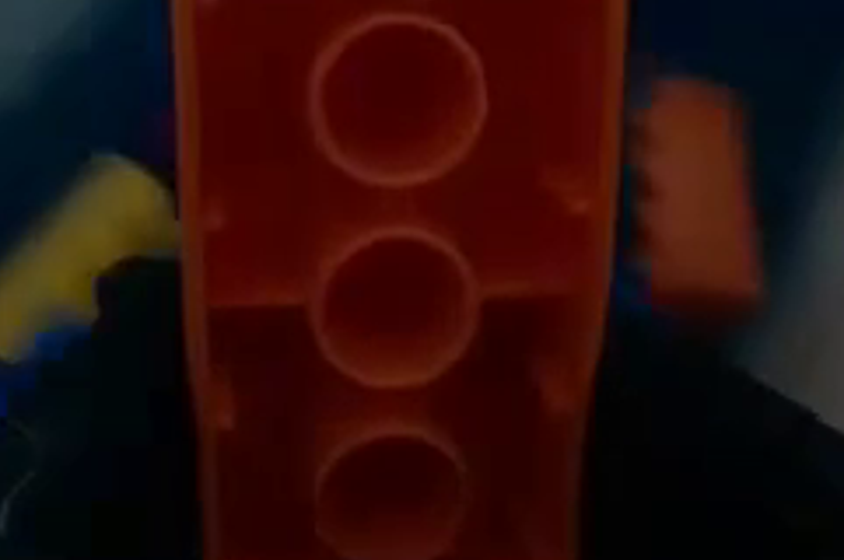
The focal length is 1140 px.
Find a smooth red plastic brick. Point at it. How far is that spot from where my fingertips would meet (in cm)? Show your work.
Where the fingertips would meet: at (376, 323), depth ~ 10.9 cm
Smooth red plastic brick: at (393, 1), depth ~ 8.4 cm
Ahead = object depth - fingertip depth = 8.4 - 10.9 = -2.5 cm
Right of the fingertips ~ -0.1 cm
Down from the fingertips ~ -2.8 cm
Total distance = sqrt(ahead**2 + right**2 + down**2) = sqrt((-2.5)**2 + (-0.1)**2 + (-2.8)**2) = 3.8 cm
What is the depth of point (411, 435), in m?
0.086
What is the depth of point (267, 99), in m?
0.084
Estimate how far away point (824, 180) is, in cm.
25.6
